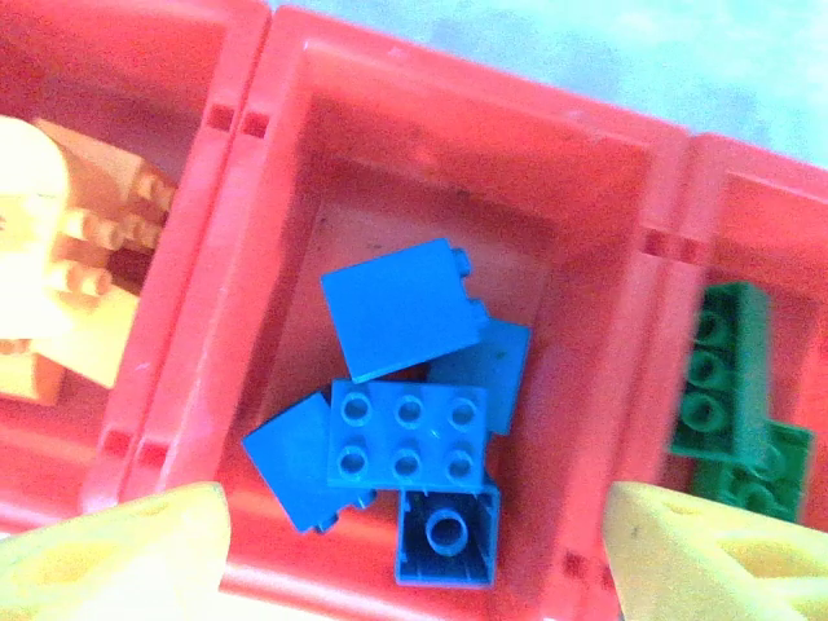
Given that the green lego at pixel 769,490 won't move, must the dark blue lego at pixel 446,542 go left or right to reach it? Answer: right
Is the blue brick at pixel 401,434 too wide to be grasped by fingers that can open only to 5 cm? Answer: no
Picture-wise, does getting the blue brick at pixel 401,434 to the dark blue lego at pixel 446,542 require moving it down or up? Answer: down
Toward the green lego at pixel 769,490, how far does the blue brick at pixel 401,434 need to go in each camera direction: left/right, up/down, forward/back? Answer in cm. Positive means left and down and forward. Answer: -14.2, 3.1, 3.5
